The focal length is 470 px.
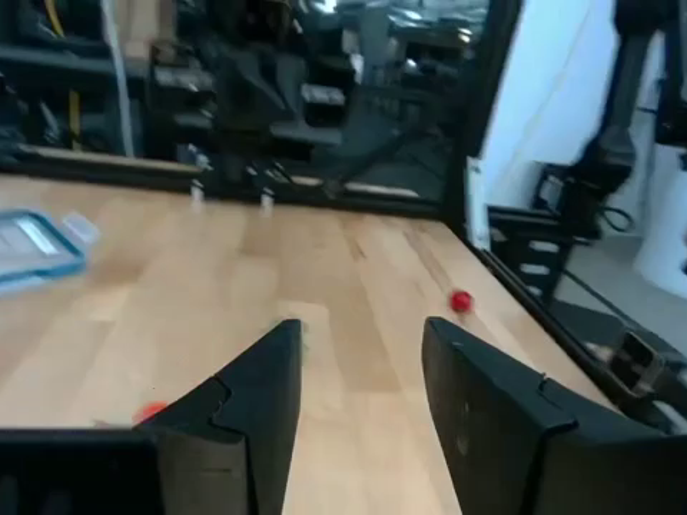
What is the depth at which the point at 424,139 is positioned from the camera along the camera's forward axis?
2.569 feet

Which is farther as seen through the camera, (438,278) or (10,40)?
(10,40)

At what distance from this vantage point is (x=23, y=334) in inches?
13.68

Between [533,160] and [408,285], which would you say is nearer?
[408,285]

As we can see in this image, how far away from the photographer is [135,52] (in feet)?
3.496

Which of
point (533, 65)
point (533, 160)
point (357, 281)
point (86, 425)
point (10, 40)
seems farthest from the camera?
point (533, 160)

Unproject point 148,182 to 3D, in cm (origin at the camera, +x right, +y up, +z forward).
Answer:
(-30.7, 11.8, 71.1)

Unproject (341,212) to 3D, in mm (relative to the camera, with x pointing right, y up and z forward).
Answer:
(-5, 73, 761)

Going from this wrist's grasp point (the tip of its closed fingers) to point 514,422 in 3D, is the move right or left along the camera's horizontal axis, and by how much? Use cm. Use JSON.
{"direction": "right", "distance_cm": 1.9}

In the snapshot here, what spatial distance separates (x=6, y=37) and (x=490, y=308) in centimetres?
115.9

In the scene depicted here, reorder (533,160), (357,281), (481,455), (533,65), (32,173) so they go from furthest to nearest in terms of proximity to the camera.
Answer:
1. (533,160)
2. (533,65)
3. (32,173)
4. (357,281)
5. (481,455)

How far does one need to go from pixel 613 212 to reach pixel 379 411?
27.54 inches

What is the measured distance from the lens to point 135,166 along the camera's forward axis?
2.483ft

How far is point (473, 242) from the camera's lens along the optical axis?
710 millimetres

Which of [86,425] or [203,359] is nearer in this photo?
[86,425]

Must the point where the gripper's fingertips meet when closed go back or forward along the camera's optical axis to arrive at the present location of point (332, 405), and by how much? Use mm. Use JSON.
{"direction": "forward", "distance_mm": 229}

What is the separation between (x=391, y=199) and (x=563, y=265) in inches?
12.99

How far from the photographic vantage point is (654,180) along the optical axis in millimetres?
3477

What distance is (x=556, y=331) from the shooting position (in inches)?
19.55

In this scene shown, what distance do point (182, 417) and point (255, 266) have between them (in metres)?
0.469

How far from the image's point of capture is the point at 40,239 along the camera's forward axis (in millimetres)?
482

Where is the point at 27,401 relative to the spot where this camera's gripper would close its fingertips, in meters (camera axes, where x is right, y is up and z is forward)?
(-0.210, -0.074, 0.179)

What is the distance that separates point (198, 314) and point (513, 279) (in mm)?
397

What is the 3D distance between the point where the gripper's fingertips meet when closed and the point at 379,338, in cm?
32.7

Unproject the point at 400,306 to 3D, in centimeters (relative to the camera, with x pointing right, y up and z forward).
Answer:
(5.9, -5.2, 49.4)

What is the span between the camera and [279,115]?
0.377 meters

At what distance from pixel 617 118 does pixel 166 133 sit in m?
0.865
